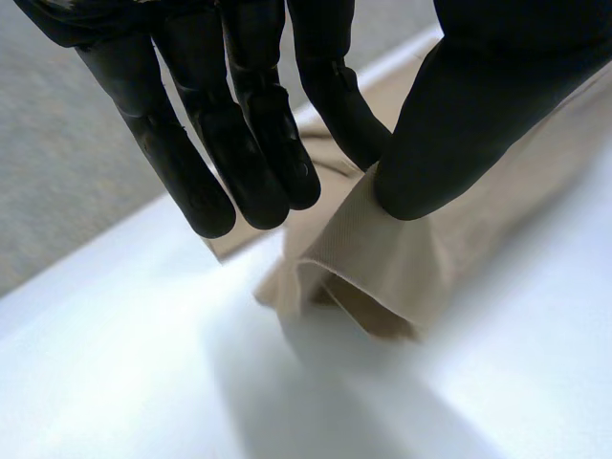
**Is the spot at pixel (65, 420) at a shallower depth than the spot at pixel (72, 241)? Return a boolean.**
true

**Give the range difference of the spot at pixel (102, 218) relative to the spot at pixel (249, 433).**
about 0.40 meters

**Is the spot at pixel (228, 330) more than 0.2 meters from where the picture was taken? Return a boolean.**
true

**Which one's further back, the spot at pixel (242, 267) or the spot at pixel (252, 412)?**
the spot at pixel (242, 267)

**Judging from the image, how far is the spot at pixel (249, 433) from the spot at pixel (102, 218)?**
about 0.53 meters

